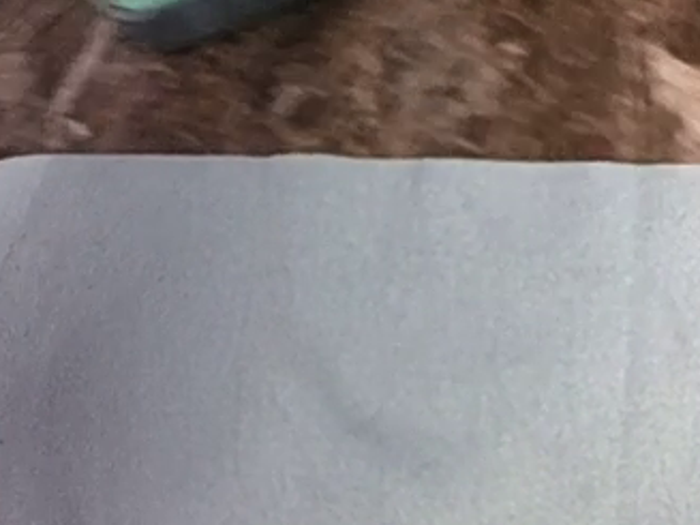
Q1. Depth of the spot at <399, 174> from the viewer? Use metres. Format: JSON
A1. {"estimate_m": 0.103}

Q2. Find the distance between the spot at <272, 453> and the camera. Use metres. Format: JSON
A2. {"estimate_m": 0.102}

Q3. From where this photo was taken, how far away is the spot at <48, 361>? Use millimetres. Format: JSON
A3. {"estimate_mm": 110}

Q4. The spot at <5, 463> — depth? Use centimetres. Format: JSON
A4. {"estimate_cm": 11.0}

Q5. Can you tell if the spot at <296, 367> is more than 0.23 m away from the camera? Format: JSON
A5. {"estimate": false}

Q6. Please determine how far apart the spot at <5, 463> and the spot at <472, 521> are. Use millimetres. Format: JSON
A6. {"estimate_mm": 75}

